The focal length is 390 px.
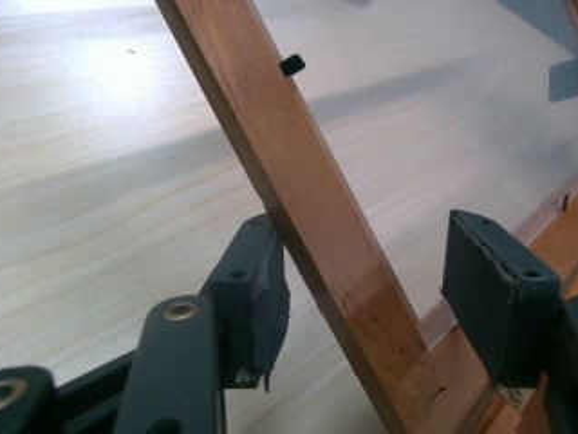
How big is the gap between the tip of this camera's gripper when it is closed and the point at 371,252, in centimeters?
2.4

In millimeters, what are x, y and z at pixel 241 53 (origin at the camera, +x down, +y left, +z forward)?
(-35, 10, 85)

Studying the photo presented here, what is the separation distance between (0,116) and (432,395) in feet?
0.662

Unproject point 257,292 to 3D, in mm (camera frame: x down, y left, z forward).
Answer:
(14, 6, 74)

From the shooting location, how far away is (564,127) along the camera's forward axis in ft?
0.584

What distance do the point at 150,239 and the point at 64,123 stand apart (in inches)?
2.91

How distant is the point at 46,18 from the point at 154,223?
150mm

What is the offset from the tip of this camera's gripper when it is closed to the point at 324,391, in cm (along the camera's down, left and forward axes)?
(5.6, 0.8, 2.9)

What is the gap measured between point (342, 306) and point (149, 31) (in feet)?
0.761

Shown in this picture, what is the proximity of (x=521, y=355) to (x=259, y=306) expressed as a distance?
1.93 inches

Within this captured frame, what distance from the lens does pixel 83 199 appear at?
0.545 feet

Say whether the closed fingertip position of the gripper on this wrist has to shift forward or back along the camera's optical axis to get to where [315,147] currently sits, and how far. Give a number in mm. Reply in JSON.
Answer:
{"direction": "back", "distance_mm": 24}

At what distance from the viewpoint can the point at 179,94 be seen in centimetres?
21.8

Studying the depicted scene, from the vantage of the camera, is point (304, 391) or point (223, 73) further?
point (304, 391)

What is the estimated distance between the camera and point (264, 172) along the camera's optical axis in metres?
0.081

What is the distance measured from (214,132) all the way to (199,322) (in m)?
0.155

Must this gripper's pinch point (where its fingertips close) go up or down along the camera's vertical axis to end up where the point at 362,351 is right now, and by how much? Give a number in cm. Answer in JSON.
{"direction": "down", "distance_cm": 2.1}

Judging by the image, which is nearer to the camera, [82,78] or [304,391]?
[304,391]

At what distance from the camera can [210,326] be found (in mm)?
65

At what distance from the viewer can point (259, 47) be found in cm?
8.7

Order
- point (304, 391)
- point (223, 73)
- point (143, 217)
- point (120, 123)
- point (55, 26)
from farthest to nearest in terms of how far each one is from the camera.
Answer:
point (55, 26), point (120, 123), point (143, 217), point (304, 391), point (223, 73)

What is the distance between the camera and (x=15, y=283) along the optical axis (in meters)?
0.141

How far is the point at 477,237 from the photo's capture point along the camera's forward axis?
0.080m

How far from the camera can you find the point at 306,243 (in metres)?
0.080

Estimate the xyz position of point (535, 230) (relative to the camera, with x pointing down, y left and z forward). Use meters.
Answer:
(0.005, -0.095, 0.142)

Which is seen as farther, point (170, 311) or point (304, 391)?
point (304, 391)

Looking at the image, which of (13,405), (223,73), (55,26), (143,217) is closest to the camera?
(13,405)
